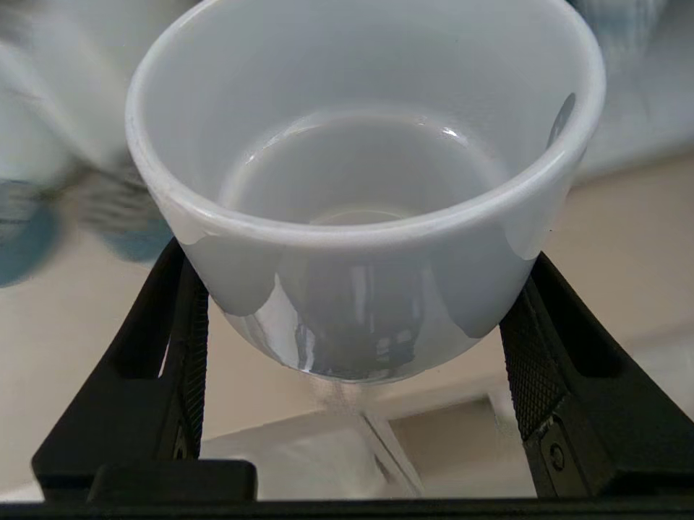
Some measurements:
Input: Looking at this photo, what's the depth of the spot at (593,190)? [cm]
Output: 38.9 centimeters.
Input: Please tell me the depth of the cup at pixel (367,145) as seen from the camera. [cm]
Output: 13.1 centimeters.
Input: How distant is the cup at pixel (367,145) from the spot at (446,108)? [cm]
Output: 2.3 centimeters.
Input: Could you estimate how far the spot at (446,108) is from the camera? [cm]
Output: 12.1 centimeters.
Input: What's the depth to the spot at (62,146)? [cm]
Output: 54.4 centimeters.
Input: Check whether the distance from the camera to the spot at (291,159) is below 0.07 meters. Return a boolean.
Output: False
